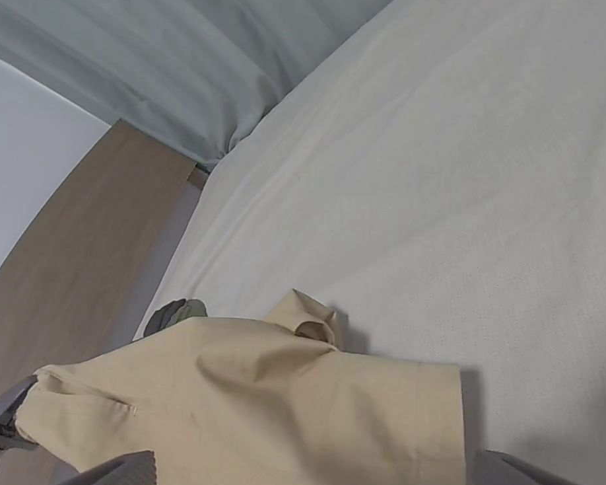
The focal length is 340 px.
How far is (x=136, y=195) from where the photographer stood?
1243 mm

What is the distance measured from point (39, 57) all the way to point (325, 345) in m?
1.647

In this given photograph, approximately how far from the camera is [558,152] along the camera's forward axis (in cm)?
19.8

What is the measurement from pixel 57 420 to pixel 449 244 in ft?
1.203

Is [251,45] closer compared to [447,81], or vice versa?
[447,81]

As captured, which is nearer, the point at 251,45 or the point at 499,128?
the point at 499,128

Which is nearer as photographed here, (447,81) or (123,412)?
(123,412)

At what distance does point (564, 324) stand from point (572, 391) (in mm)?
35

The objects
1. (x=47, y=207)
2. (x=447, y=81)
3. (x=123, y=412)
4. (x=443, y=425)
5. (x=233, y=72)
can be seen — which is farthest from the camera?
(x=233, y=72)

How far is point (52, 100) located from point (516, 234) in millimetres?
1730

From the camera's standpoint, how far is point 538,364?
0.144m

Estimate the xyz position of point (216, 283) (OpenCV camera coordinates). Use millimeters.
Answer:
(-160, 74, 622)

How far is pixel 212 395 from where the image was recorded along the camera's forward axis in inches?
6.77

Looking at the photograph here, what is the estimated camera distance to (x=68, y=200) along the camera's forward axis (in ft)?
3.490

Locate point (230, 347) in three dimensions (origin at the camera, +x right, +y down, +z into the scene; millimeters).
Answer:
(-42, 60, 191)

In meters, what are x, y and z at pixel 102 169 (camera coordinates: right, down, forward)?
(-0.759, -0.290, 1.196)

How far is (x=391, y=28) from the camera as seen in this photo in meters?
0.693

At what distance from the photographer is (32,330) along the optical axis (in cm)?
82.1

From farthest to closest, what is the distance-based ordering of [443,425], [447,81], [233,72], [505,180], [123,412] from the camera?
[233,72], [447,81], [123,412], [505,180], [443,425]

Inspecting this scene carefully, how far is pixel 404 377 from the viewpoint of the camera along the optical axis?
0.154 meters

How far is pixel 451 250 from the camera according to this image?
0.765 ft

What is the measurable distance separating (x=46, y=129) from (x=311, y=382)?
5.107 feet

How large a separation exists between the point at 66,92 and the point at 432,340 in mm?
1647
